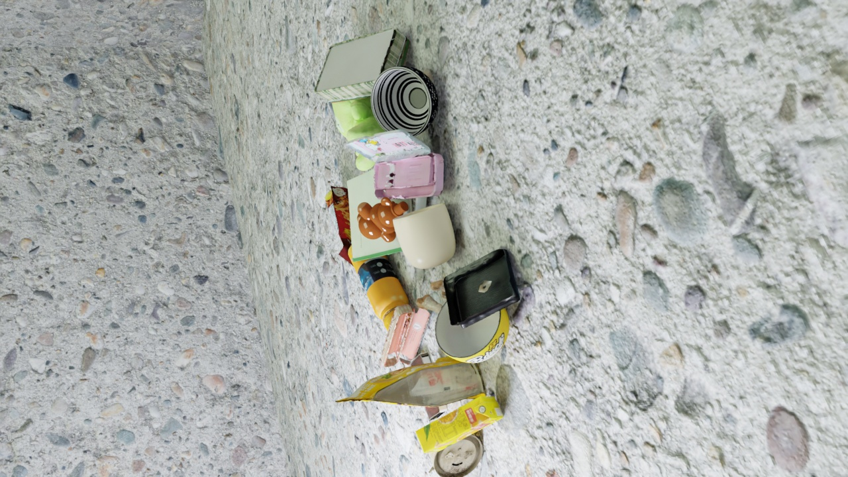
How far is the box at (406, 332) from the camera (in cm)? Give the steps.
Endpoints: (406, 307), (387, 367)
Physical span ≈ 12.7 cm
Span in pixels = √((406 - 387)² + (367 - 307)²) = 63 px
Focal length ≈ 610 px
Distance = focal length × physical span / span in pixels = 610 × 12.7 / 63 = 123.0 cm
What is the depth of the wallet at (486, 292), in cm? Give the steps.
Endpoints: (447, 304), (513, 272)
Physical span ≈ 11.1 cm
Span in pixels = √((513 - 447)² + (304 - 272)²) = 73 px
Distance = focal length × physical span / span in pixels = 610 × 11.1 / 73 = 92.8 cm
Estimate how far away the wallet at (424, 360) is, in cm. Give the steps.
Endpoints: (419, 353), (439, 416)
Physical span ≈ 13.3 cm
Span in pixels = √((439 - 419)² + (416 - 353)²) = 66 px
Distance = focal length × physical span / span in pixels = 610 × 13.3 / 66 = 122.9 cm
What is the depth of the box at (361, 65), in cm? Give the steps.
Endpoints: (317, 80), (406, 57)
Physical span ≈ 17.5 cm
Span in pixels = √((406 - 317)² + (80 - 57)²) = 92 px
Distance = focal length × physical span / span in pixels = 610 × 17.5 / 92 = 116.0 cm
